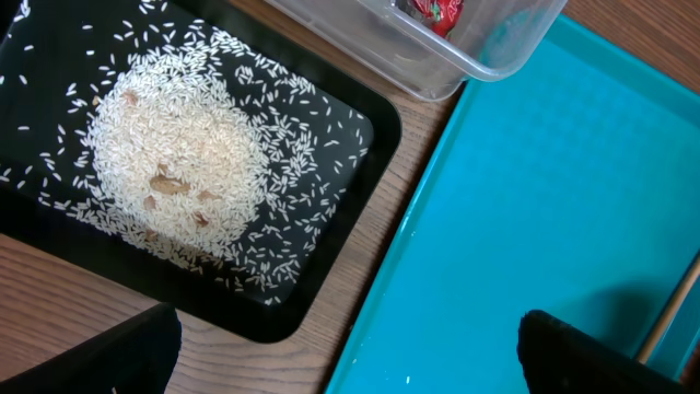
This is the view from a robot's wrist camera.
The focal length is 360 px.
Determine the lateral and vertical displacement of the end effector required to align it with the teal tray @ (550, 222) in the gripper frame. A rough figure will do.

Right 7 in; down 3 in.

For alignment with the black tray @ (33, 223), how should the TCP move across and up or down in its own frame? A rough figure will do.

Left 8 in; down 2 in.

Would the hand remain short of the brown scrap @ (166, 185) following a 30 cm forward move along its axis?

No.

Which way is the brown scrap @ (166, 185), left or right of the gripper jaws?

Left.

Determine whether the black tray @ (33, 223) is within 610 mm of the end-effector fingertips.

Yes.

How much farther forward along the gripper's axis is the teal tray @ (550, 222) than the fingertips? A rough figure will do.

7 in.

